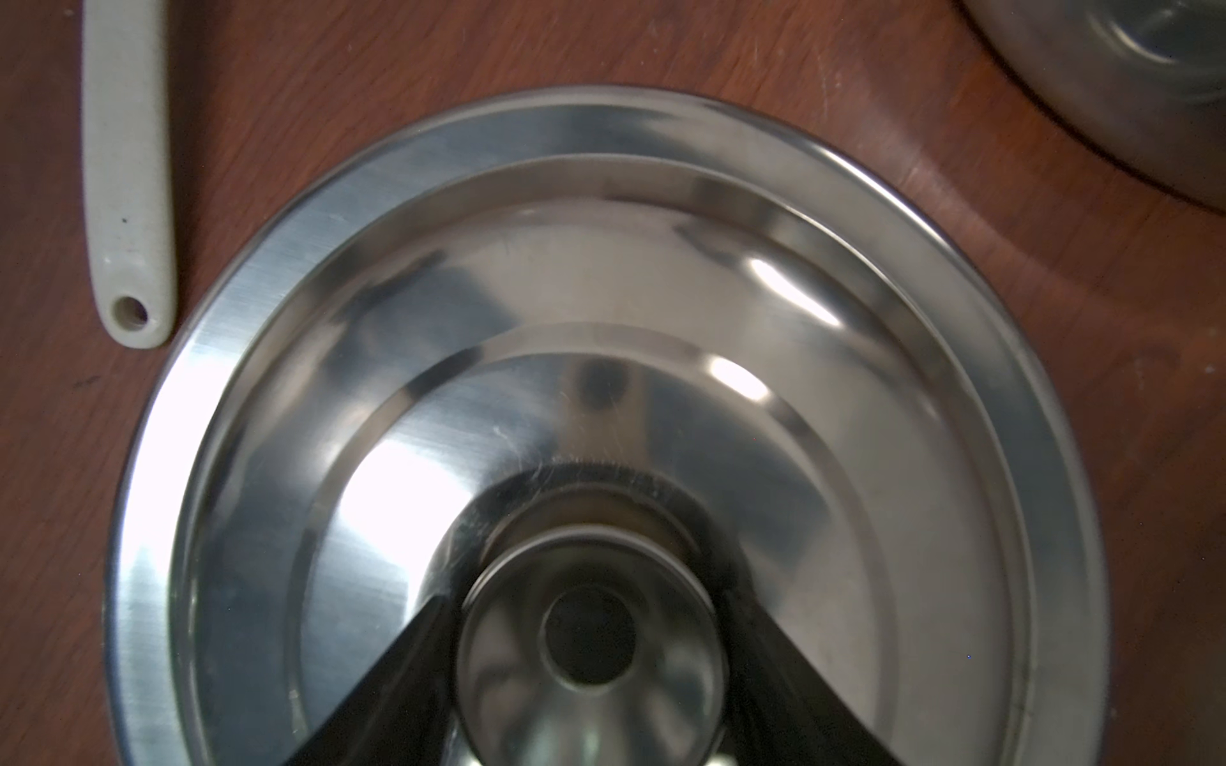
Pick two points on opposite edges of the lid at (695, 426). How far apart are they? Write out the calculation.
True size ≈ 22.7 cm
Opposite edges: (142, 425), (1067, 427)
Size in pixels = √((1067 - 142)² + (427 - 425)²) = 925 px
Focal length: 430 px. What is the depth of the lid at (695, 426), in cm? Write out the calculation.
Depth = focal length · true size / size in pixels = 430 · 22.7 / 925 = 10.6 cm
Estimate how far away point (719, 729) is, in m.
0.080
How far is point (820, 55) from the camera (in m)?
0.113
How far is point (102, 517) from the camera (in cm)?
11.6
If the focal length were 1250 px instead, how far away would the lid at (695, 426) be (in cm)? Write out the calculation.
Depth = focal length · true size / size in pixels = 1250 · 22.7 / 925 = 30.7 cm
